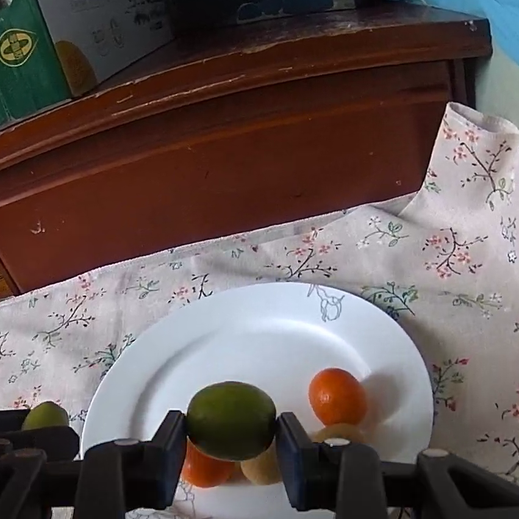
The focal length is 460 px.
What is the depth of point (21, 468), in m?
0.08
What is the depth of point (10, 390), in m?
0.34
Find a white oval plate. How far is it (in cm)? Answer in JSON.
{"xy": [270, 336], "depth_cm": 29.9}
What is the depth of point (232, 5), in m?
0.45
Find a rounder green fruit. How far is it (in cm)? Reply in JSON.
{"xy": [229, 416], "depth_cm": 13.9}
